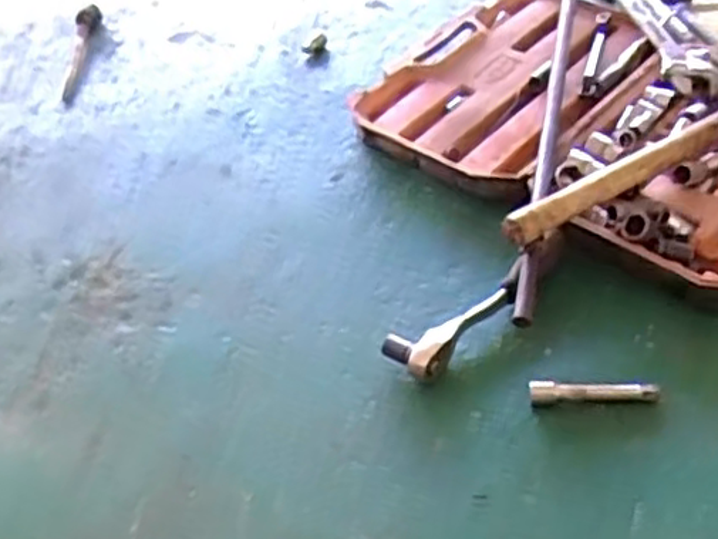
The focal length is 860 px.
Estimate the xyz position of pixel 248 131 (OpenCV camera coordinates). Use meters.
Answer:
(-0.143, -0.179, 1.159)

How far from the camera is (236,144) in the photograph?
1.15 m

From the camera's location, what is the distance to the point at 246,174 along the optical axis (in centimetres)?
111.1

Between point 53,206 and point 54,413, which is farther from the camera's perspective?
point 53,206

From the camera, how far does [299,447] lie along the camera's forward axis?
817 millimetres

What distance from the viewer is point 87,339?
948 mm

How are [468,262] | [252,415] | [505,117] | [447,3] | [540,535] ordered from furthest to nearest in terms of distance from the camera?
[447,3]
[505,117]
[468,262]
[252,415]
[540,535]

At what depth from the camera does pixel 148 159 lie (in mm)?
1155

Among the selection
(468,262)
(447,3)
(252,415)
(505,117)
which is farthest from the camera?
(447,3)

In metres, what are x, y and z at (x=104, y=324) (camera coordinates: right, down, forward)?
(-0.275, 0.062, 0.961)

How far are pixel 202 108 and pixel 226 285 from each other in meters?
0.34

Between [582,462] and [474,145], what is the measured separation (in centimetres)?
45.3

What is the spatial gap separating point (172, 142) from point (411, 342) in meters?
0.49

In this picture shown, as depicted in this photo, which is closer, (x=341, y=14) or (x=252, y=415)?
(x=252, y=415)

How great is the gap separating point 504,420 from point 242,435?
0.25m

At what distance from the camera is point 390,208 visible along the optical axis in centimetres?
104.2

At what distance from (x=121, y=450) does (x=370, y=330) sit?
0.27m

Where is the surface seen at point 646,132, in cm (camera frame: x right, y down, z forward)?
(34.5, -16.4, 101.3)

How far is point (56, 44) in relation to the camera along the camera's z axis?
1.34m

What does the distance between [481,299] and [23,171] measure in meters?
0.64

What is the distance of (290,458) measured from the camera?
0.81m

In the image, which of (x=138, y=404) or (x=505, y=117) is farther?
(x=505, y=117)

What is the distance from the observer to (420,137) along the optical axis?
1069 millimetres
